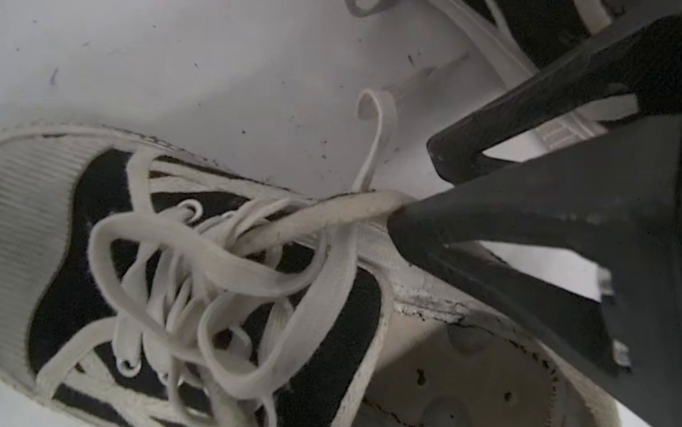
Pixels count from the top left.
Prompt: What's farther from the viewpoint: the black-and-white canvas shoe at (x=58, y=226) or point (x=302, y=167)? Format: JSON
Response: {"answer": "point (x=302, y=167)"}

Prompt: does point (x=347, y=73) exceed 10cm in distance from the camera
Format: JSON
Response: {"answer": true}

Prompt: How far away does point (x=251, y=224) sit from the point where this was shot in cm? Format: JSON
Response: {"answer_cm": 13.9}

Prompt: What depth does the camera see point (x=475, y=350) at in cm? Format: JSON
Response: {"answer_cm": 19.9}

